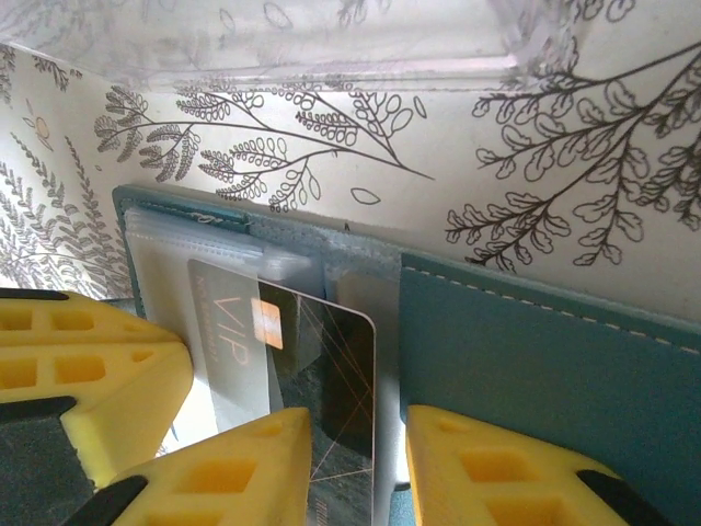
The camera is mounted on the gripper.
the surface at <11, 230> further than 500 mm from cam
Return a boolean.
False
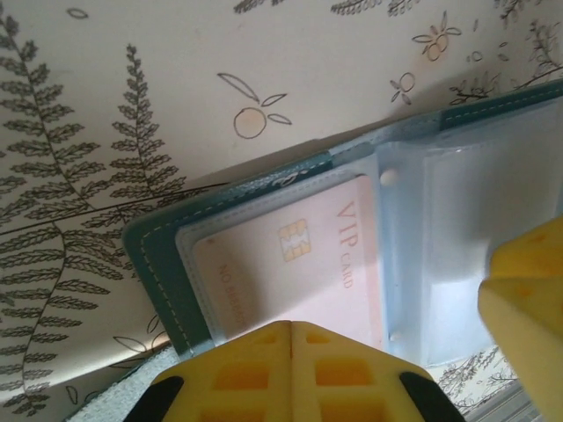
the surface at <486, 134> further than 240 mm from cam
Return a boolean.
False
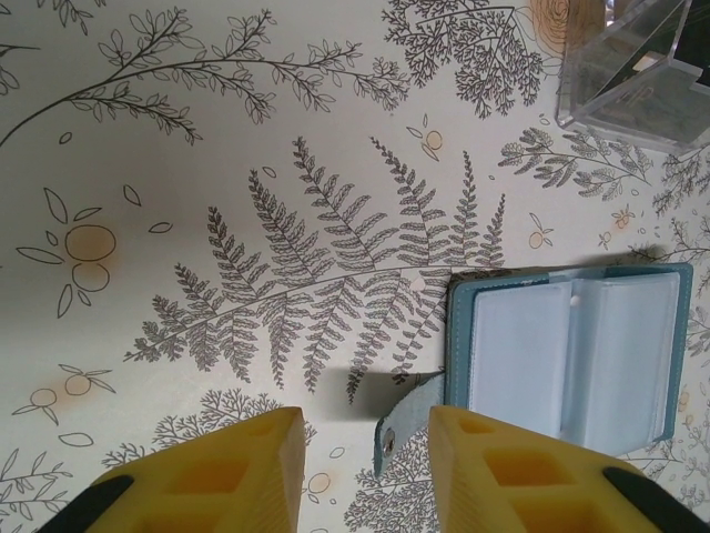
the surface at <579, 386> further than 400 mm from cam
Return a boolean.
False
